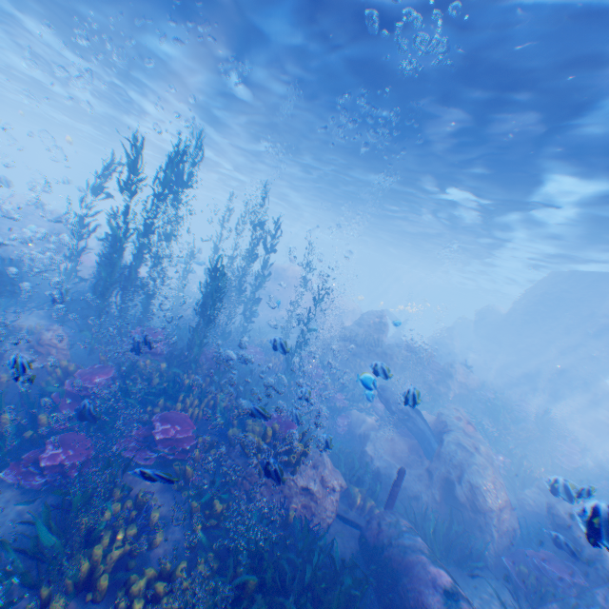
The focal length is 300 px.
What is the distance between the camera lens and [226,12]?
10.0 m

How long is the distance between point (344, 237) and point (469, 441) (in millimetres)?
42713

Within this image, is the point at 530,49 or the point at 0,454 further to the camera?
the point at 530,49

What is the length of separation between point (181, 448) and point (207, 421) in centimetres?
149

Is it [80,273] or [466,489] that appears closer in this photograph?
[466,489]

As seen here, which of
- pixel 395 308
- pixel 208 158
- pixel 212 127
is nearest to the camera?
pixel 212 127

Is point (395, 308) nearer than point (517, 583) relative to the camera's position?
No

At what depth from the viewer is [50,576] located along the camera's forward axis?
4500 mm

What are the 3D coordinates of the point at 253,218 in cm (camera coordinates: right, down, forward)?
(-237, -400, 1416)

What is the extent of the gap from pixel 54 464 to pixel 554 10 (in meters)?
14.0

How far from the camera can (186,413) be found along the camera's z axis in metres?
7.63

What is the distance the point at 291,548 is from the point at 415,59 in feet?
43.9

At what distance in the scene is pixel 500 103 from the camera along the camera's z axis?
9.82 m

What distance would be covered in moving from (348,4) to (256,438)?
11.4 meters

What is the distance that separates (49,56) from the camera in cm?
1853

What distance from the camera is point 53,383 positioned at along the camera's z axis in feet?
26.4

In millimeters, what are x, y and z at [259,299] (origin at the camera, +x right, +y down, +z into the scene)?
(-2345, -272, 15797)

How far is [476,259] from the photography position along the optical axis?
1308 inches

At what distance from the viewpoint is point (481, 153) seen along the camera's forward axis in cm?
1300

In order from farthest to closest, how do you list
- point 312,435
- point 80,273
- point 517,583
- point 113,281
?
1. point 80,273
2. point 312,435
3. point 113,281
4. point 517,583

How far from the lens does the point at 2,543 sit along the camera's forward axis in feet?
14.7

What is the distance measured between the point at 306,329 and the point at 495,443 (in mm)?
11547

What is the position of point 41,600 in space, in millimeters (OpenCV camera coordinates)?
(-3601, 4057, 4168)
